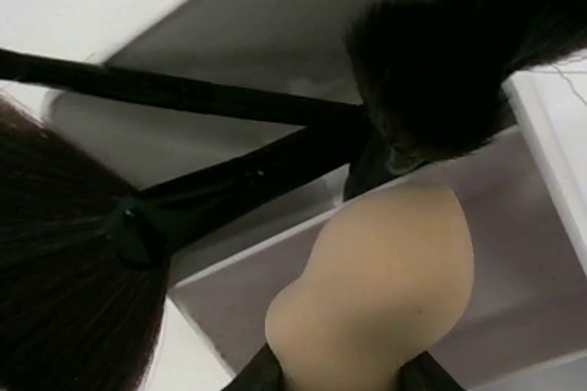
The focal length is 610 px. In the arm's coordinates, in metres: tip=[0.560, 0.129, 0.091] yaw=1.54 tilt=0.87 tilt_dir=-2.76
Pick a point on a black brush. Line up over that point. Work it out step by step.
Black brush: pixel (34, 256)
Going straight down, the gripper lands at: (452, 298)
Error right in the picture: about -0.050 m
Error up in the picture: about 0.025 m
Picture right, in the arm's axes = (cos(yaw), sin(yaw)) = (cos(1.54), sin(1.54)) = (0.031, 1.000)
Picture up, in the arm's axes = (-sin(yaw), cos(yaw)) = (-1.000, 0.031)
Move = error right * picture right + error up * picture up = -0.050 * (0.031, 1.000) + 0.025 * (-1.000, 0.031) = (-0.027, -0.049) m
Goal = tip + move = (0.560, 0.129) + (-0.027, -0.049) = (0.533, 0.080) m
Length of the move = sqrt((-0.027)^2 + (-0.049)^2) = 0.056 m
Lined up already (within 0.02 m)? 0.056 >= 0.02, so no
